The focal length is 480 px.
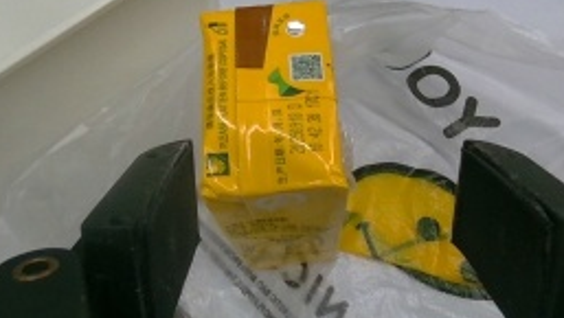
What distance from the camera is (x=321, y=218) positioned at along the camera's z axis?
0.15 metres

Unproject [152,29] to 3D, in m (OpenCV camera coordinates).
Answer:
(-0.059, -0.059, 0.221)

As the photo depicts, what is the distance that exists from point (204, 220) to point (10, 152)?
0.09 metres

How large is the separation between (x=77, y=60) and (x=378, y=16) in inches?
4.93

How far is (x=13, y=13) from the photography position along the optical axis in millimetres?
289

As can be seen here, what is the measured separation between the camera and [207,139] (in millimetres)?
134

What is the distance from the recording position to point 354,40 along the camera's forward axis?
0.18m

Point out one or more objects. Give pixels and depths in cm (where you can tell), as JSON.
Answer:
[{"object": "yellow juice carton", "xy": [275, 110], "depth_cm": 13.6}, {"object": "clear plastic bag", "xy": [562, 108]}]

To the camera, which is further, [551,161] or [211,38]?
[551,161]

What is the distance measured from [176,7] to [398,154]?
0.13 meters

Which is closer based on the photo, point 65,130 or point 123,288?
point 123,288

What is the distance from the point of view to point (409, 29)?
0.19 meters

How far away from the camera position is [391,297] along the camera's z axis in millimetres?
216

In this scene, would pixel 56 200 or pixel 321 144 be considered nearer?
pixel 321 144

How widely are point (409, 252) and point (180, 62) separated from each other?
0.14 m

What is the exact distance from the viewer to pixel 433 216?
0.23 m

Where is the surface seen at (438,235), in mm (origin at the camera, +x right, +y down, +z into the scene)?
(75, 37, 225)

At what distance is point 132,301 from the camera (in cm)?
7.2
